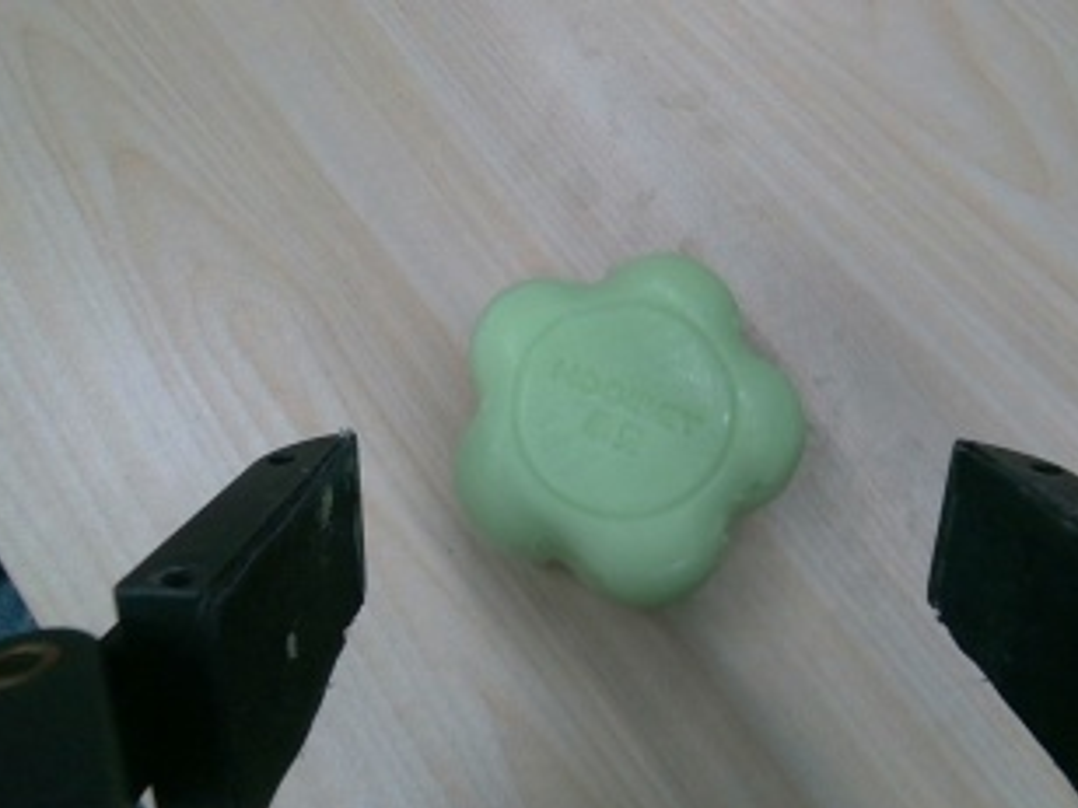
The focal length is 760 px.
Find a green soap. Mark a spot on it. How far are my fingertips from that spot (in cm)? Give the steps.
Where the fingertips would meet: at (632, 463), depth ~ 11.2 cm
Green soap: at (638, 428), depth ~ 13.1 cm
Forward = object depth - fingertip depth = 13.1 - 11.2 = 1.9 cm
Right of the fingertips ~ 0.2 cm
Down from the fingertips ~ -0.5 cm
Total distance = sqrt(forward**2 + right**2 + down**2) = sqrt(1.9**2 + 0.2**2 + (-0.5)**2) = 2.0 cm
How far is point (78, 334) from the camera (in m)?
0.173
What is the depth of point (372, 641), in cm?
15.8
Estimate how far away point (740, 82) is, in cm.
18.5
